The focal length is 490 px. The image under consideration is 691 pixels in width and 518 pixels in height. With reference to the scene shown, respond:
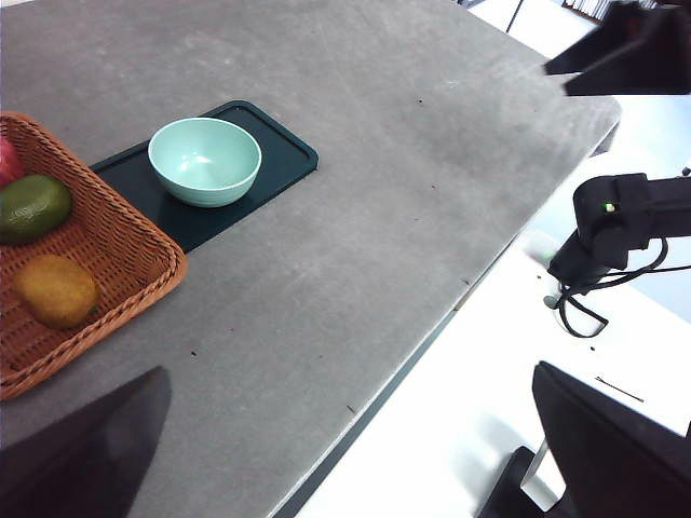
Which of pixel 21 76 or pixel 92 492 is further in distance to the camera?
pixel 21 76

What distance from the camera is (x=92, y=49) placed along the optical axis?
713 mm

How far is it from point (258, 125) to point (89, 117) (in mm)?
212

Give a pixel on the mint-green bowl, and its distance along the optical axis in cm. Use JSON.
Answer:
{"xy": [205, 160], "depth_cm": 60.8}

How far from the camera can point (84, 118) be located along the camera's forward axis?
62.7 centimetres

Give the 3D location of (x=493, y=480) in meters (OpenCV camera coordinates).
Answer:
(0.128, 0.203, 0.451)

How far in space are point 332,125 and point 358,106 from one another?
0.240ft

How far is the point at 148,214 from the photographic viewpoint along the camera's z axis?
554 mm

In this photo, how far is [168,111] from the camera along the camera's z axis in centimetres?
66.8

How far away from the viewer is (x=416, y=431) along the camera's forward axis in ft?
1.53

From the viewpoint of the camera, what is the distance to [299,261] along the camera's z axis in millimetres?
560

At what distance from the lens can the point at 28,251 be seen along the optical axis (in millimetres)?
484

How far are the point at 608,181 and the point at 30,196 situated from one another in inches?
22.78

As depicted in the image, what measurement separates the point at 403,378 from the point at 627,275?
331 millimetres

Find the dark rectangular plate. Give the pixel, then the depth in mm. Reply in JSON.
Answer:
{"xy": [275, 162], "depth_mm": 647}

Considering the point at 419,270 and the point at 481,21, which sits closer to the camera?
the point at 419,270

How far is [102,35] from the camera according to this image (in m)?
0.74

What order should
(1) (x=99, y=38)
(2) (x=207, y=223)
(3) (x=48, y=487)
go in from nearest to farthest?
1. (3) (x=48, y=487)
2. (2) (x=207, y=223)
3. (1) (x=99, y=38)

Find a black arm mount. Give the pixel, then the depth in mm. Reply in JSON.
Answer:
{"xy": [626, 216], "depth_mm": 509}

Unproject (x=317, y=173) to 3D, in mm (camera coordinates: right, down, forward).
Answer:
(-48, -116, 655)
